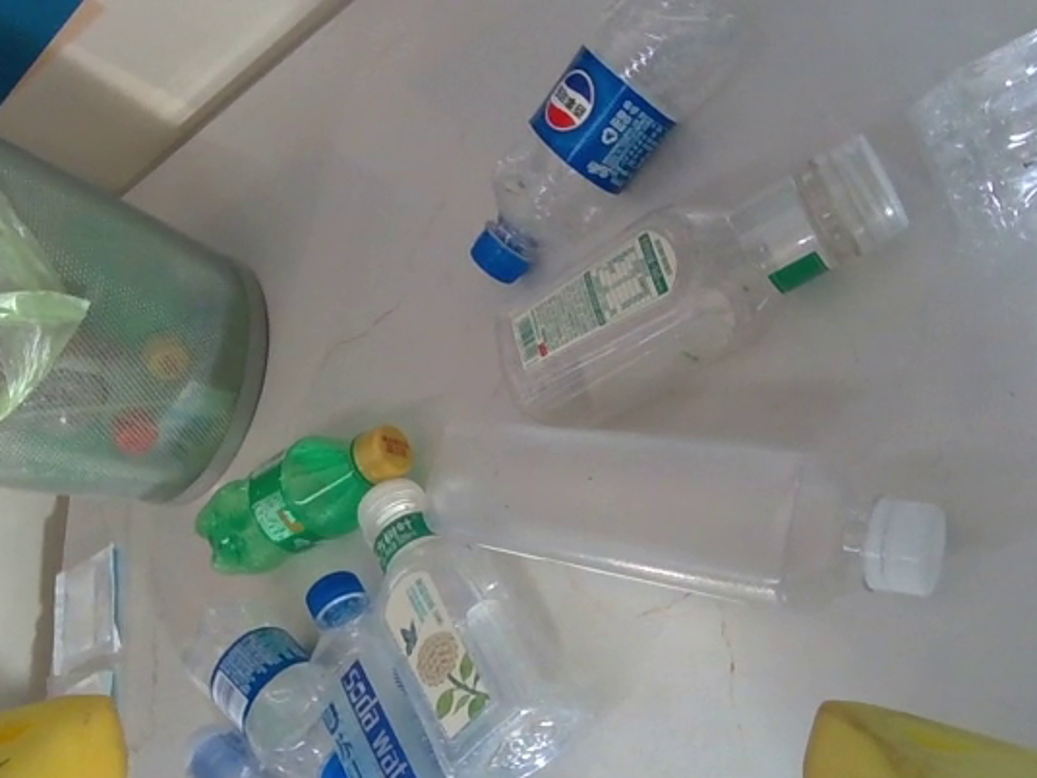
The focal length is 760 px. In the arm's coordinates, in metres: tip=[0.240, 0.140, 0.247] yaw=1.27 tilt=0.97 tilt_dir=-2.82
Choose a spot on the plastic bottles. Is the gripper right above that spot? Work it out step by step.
Plastic bottles: pixel (420, 699)
Going straight down, the gripper lands at: (894, 698)
Offset right in the image ≈ -0.173 m
Offset up in the image ≈ -0.002 m
Image right, in the arm's axes = (cos(yaw), sin(yaw)) = (cos(1.27), sin(1.27)) = (0.296, 0.955)
Image up, in the arm's axes = (-sin(yaw), cos(yaw)) = (-0.955, 0.296)
Move = offset right × image right + offset up × image up = -0.173 × (0.296, 0.955) + (-0.002) × (-0.955, 0.296) = (-0.049, -0.166) m
Goal = tip + move = (0.240, 0.140) + (-0.049, -0.166) = (0.191, -0.026) m
Distance to move = √((-0.049)² + (-0.166)²) = 0.173 m
Lined up (within 0.02 m)? 0.173 ≥ 0.02, so no
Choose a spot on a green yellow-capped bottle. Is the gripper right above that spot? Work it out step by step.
Green yellow-capped bottle: pixel (289, 500)
Going straight down, the gripper lands at: (894, 698)
Offset right in the image ≈ -0.277 m
Offset up in the image ≈ 0.102 m
Image right, in the arm's axes = (cos(yaw), sin(yaw)) = (cos(1.27), sin(1.27)) = (0.296, 0.955)
Image up, in the arm's axes = (-sin(yaw), cos(yaw)) = (-0.955, 0.296)
Move = offset right × image right + offset up × image up = -0.277 × (0.296, 0.955) + 0.102 × (-0.955, 0.296) = (-0.179, -0.234) m
Goal = tip + move = (0.240, 0.140) + (-0.179, -0.234) = (0.061, -0.094) m
Distance to move = √((-0.179)² + (-0.234)²) = 0.295 m
Lined up (within 0.02 m)? 0.295 ≥ 0.02, so no
